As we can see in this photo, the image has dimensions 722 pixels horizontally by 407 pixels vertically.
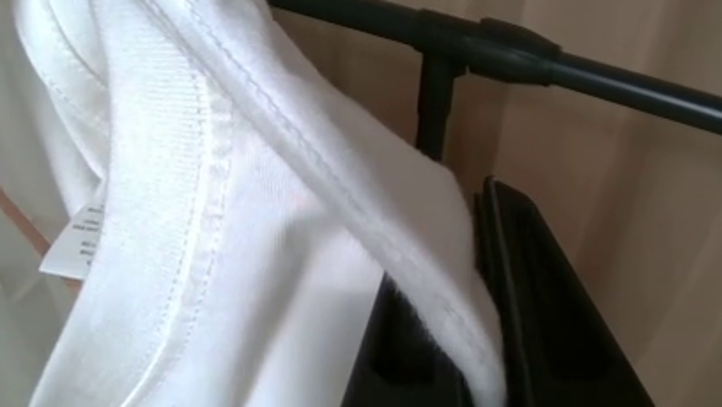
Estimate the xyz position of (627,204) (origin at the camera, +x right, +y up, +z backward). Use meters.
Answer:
(0.286, 0.000, -0.591)

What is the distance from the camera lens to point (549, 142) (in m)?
0.604

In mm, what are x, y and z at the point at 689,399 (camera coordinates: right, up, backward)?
(420, -250, -681)

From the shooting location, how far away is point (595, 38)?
1.668 ft

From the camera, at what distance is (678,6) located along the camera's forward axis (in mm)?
461

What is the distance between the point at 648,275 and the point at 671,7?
29.9 centimetres

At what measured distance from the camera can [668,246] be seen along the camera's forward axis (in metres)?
0.589

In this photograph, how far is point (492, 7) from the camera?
54.3 cm

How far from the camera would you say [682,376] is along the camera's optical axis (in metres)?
0.670

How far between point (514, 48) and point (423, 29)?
5.5 centimetres

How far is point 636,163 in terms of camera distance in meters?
0.561

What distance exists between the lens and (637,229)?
599mm

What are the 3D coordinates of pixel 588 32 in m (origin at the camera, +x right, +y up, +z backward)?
(0.208, 0.157, -0.510)

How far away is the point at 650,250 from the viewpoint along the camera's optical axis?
603 millimetres
